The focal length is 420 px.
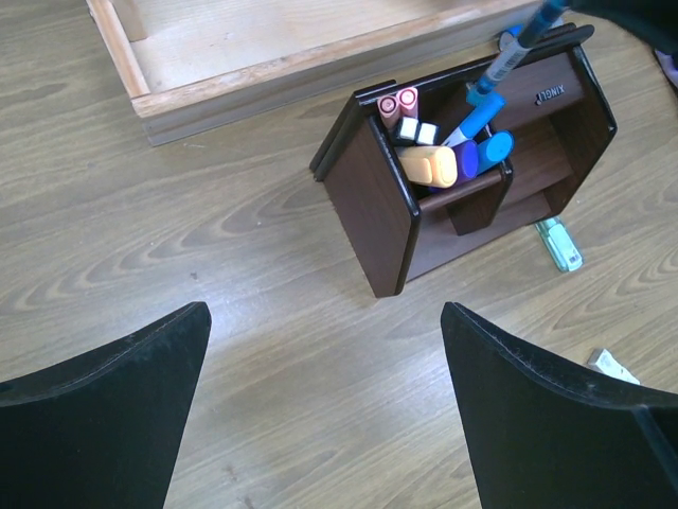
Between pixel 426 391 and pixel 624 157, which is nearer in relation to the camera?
pixel 426 391

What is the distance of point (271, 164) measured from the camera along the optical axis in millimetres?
379

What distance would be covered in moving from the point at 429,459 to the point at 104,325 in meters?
0.297

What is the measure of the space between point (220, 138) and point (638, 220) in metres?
0.459

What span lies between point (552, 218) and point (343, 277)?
22.7 cm

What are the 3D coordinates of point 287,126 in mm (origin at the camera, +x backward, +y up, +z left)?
(-389, 125, 51)

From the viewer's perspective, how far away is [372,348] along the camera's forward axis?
371mm

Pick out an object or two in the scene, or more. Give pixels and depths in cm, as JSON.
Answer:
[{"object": "yellow highlighter", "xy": [430, 165], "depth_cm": 23.5}, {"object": "dark wooden organizer", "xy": [373, 217], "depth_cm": 31.2}]

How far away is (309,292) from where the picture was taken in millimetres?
367

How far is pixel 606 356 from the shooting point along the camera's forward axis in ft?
1.346

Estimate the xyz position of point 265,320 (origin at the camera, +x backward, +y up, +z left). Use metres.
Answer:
(-0.355, -0.052, 0.065)

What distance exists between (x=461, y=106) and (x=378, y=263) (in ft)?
0.435

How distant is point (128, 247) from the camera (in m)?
0.340

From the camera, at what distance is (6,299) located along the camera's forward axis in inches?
12.37

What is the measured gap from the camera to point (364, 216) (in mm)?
327

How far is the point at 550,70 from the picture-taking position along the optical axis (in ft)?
0.994

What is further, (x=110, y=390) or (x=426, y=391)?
(x=426, y=391)

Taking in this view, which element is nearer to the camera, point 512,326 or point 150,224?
point 150,224
